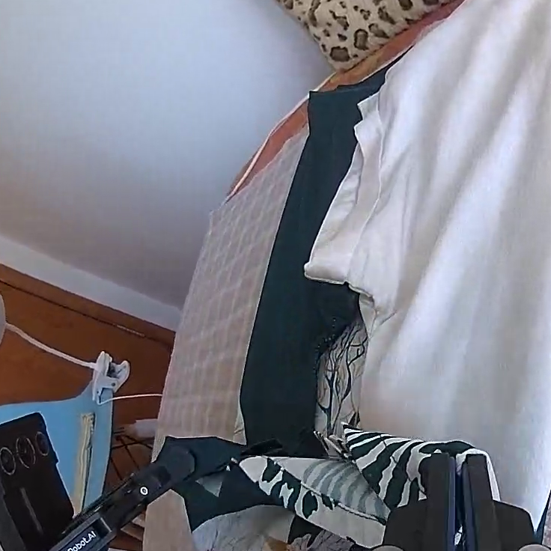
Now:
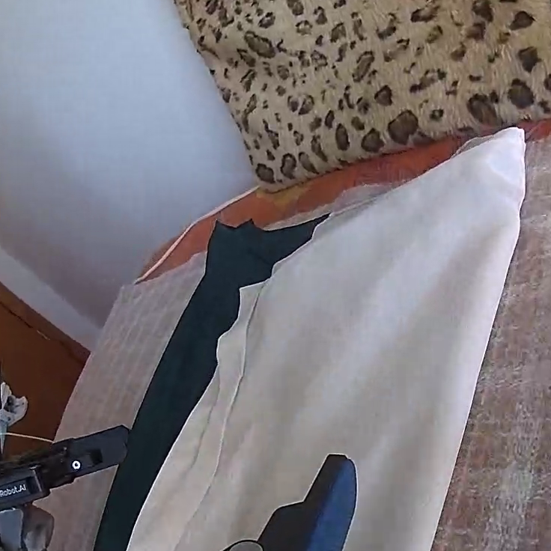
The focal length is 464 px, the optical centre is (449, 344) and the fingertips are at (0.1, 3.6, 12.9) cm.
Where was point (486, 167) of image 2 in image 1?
out of view
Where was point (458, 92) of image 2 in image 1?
out of view
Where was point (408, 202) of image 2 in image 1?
[480, 2]
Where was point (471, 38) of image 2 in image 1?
out of view
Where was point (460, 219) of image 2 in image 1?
out of view
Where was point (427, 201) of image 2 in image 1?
out of view
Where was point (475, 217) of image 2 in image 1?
out of view
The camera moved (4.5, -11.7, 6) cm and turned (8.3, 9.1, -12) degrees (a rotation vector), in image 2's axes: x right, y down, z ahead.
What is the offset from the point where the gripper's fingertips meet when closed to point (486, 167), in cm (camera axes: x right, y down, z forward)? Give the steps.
Same point in image 1: out of view, so can't triangulate
Depth by eye ≈ 20.6 cm
Right of the camera ≈ 1.7 cm
Down from the camera ≈ -8.4 cm
Offset = (right, down, depth) - fingertips = (1.7, -8.4, 20.6) - (0.1, 3.6, 12.9) = (1.6, -12.0, 7.7) cm
Between the fingers? no
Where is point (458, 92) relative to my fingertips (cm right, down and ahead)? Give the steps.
Same point in image 1: out of view, so can't triangulate
Depth by eye ≈ 26.2 cm
Right of the camera ≈ 0.6 cm
Down from the camera ≈ -16.0 cm
Offset = (right, down, depth) - fingertips = (0.6, -16.0, 26.2) - (0.1, 3.6, 12.9) = (0.5, -19.6, 13.3) cm
Between the fingers? no
